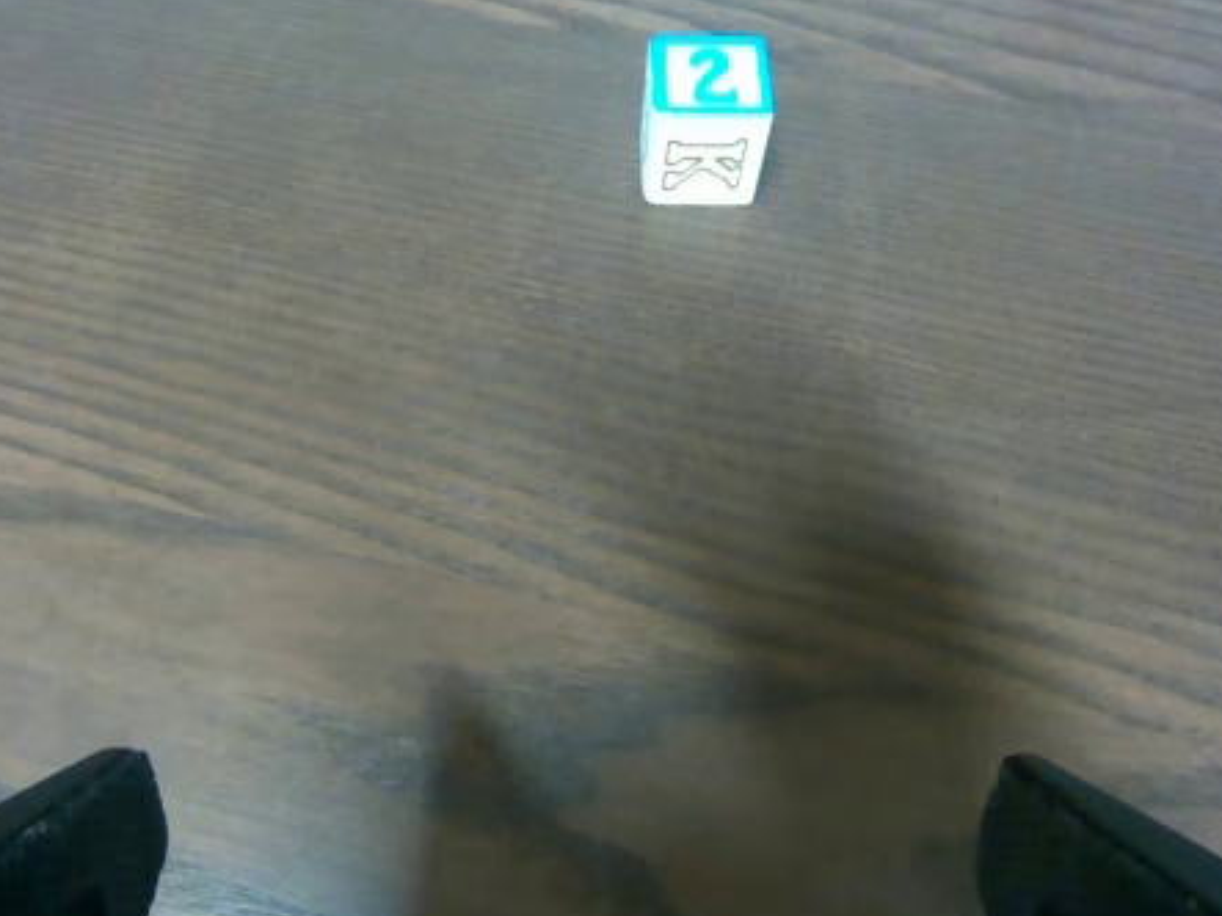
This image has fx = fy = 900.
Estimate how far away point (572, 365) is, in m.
0.21
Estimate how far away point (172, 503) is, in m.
0.20
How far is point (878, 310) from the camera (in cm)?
22.1
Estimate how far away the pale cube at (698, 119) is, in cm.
21.3
